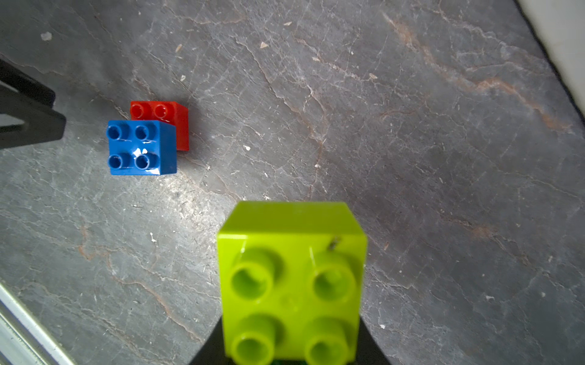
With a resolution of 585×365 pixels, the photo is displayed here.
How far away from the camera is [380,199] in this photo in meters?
0.169

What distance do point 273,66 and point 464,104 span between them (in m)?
0.158

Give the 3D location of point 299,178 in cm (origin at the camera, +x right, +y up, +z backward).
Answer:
(0.9, 0.0, -16.7)

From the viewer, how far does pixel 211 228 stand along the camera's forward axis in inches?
6.58

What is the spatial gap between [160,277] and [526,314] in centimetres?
31.4

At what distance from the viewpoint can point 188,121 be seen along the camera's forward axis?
0.532 feet

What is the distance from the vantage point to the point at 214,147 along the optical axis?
164 mm

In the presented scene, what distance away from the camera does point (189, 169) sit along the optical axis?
0.539ft

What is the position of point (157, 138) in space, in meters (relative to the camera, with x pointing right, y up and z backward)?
(-0.081, 0.023, -0.127)

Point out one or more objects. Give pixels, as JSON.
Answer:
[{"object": "lime-green square plastic brick", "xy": [291, 253]}]

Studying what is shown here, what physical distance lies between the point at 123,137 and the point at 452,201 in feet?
0.807

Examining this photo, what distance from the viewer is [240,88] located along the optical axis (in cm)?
16.2

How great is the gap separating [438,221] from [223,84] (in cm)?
20.5

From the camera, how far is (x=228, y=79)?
161 mm

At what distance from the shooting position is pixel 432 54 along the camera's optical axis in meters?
0.164
